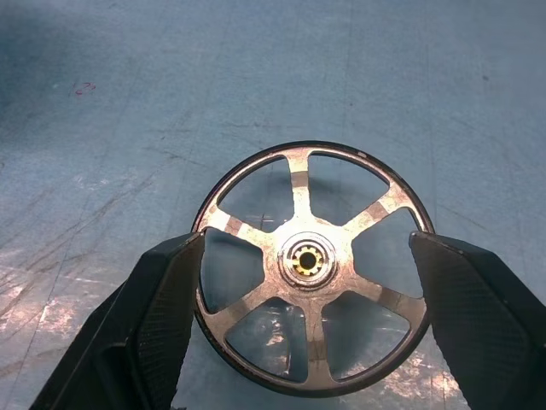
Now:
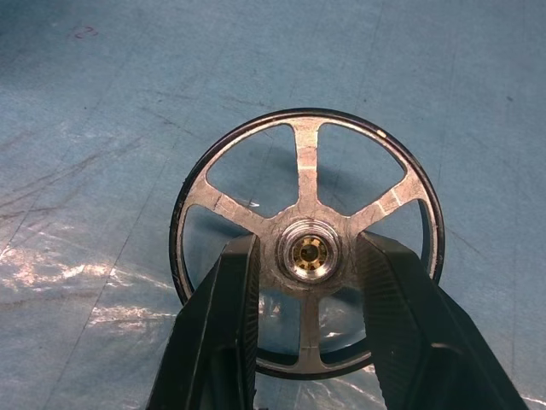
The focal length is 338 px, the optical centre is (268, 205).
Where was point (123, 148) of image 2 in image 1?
[137, 188]
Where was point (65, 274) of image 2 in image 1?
hidden
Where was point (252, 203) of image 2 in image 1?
[264, 219]
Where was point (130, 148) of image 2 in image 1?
[143, 186]
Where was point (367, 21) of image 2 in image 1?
[339, 31]
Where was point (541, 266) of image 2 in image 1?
[544, 229]
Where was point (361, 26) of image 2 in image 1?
[335, 36]
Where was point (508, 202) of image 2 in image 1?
[501, 175]
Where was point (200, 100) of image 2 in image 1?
[200, 131]
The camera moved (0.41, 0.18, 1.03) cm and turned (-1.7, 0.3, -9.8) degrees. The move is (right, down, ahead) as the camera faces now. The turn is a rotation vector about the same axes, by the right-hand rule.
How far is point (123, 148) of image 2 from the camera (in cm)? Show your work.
Match in image 1: (137, 188)
Lens distortion: small
With the camera's turn undone = (137, 188) rotated by (1.7, -0.3, 9.8) degrees = (140, 156)
Disparity in x = 140 − 123 = 17 px
Pixels from centre = 140 − 268 = -128 px
Depth = (focal length × move right − pixels from centre × move ahead) / disparity = (338 × 0.41 − (-128) × 1.03) / 17 = (138.58 − (-131.84)) / 17 = 270.42 / 17 = 15.9 cm
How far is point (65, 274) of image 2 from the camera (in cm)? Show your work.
Match in image 1: hidden, so can't triangulate
Depth ≈ 12.6 cm
